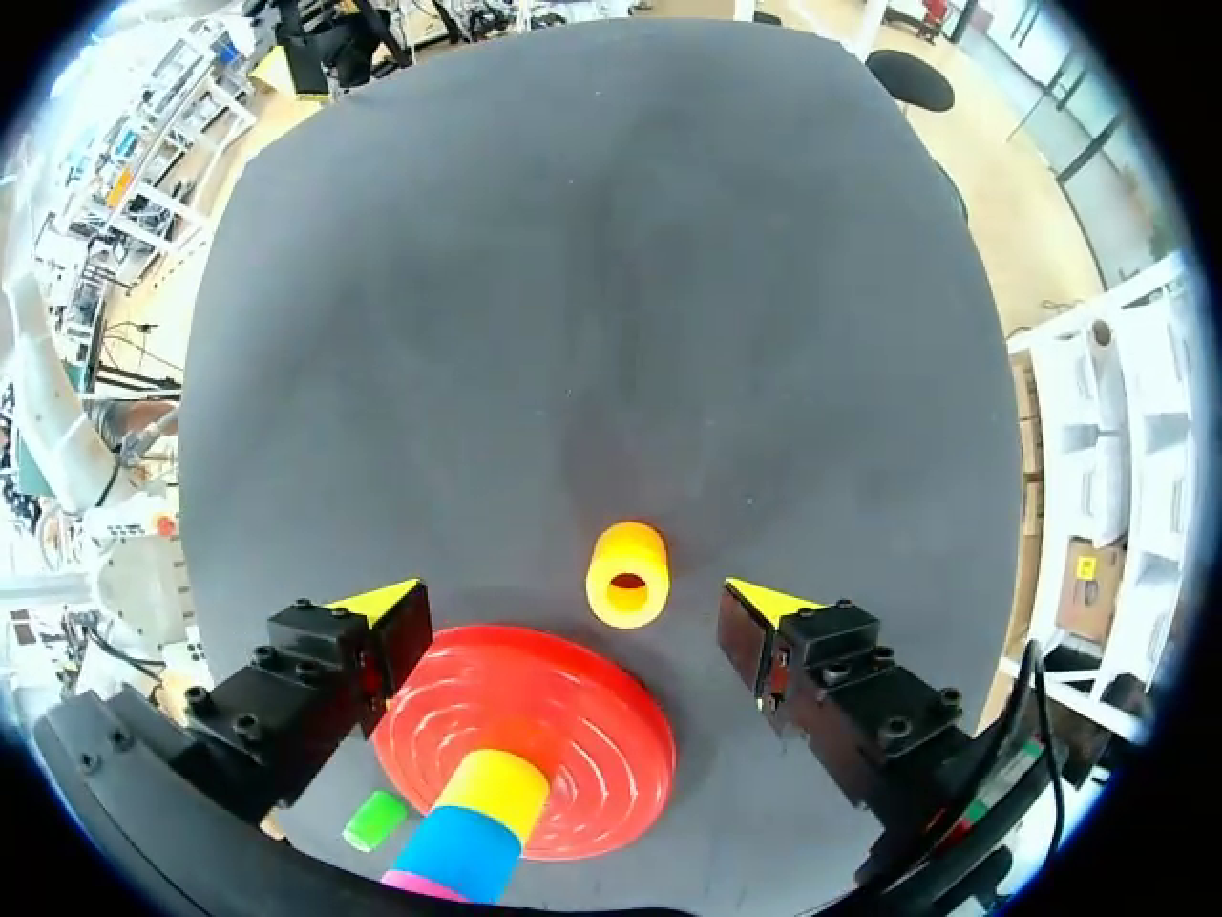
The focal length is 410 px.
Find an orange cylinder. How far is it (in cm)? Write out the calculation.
Position in the image: (631, 574)
Opposite edges: (587, 575), (667, 575)
Size in the image = 667 - 587 = 80 px
Real size ≈ 2.6 cm
Depth = focal length × real size / size in the image = 410 × 2.6 / 80 = 13.3 cm
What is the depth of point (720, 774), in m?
0.158
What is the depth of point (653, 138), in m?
0.187
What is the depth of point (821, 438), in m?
0.165
